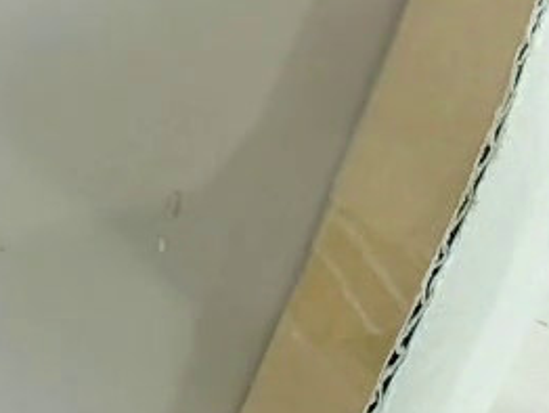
> Camera distance of the surface at (x=53, y=254)? (Unit: metres)
0.251 metres
> What's the 3D distance the surface at (x=93, y=281) to the surface at (x=53, y=254)? (Unit: metres)
0.018 metres
> Estimate the distance between the camera and the surface at (x=93, y=281). (Unit: metres)
0.259 metres
> Estimate the camera's range to the surface at (x=237, y=229). (Unit: metres)
0.279 metres
> Quick check: how far is the surface at (x=237, y=229) from the surface at (x=382, y=156)? (Unit: metres)
0.059 metres
> Could you work out the distance between the surface at (x=464, y=105) and the surface at (x=63, y=154)? (Unit: metres)
0.130 metres
